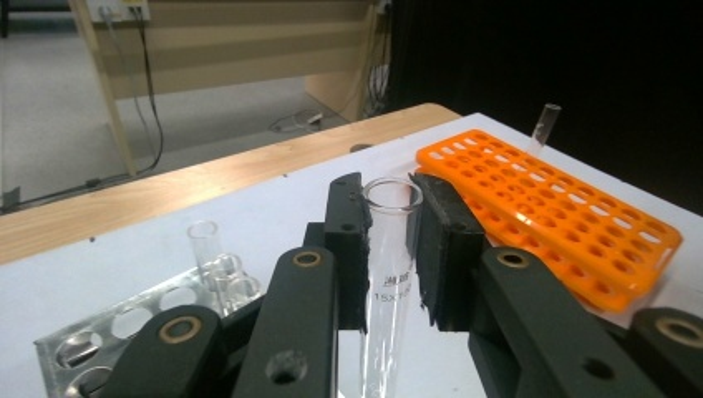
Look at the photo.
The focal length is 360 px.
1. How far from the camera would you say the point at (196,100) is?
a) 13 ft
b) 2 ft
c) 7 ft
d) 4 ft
c) 7 ft
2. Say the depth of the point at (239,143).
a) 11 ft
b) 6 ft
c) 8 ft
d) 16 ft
b) 6 ft
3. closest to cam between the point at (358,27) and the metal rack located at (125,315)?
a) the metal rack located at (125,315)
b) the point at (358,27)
a) the metal rack located at (125,315)
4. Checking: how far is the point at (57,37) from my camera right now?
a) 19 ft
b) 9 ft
b) 9 ft
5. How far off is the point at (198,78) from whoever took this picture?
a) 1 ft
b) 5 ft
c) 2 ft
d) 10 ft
b) 5 ft
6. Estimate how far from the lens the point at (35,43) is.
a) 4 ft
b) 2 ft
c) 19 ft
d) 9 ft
d) 9 ft
